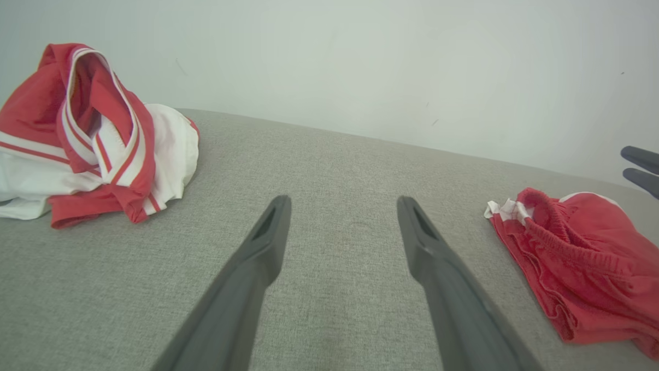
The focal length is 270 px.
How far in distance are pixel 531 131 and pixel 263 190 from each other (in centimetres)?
68.0

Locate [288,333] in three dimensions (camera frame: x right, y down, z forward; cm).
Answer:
(-2.7, 9.6, 16.6)

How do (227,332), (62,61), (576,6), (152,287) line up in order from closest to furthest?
(227,332)
(152,287)
(62,61)
(576,6)

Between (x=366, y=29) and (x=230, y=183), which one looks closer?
(x=230, y=183)

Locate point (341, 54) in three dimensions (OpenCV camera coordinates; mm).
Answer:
(24, -273, 560)

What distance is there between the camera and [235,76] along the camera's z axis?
584 millimetres

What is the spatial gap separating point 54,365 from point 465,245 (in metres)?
0.310

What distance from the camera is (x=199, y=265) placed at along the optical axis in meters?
0.195

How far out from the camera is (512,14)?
0.513m

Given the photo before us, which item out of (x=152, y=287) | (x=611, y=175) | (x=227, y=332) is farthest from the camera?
(x=611, y=175)

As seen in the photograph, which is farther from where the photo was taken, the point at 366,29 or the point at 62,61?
the point at 366,29

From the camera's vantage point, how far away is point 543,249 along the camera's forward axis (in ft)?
0.711

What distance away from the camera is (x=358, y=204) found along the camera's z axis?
0.895 ft

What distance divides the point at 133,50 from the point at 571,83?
3.178 ft

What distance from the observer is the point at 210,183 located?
270 mm

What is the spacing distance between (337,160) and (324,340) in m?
0.224

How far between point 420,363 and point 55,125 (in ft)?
1.087

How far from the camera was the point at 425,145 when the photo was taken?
656mm

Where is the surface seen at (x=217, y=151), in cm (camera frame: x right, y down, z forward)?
(-13.7, -4.2, 32.6)

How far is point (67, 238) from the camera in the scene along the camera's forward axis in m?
0.197

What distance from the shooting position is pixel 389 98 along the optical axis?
0.602 metres

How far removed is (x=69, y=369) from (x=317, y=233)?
0.177 meters

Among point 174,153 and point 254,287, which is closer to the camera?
point 254,287
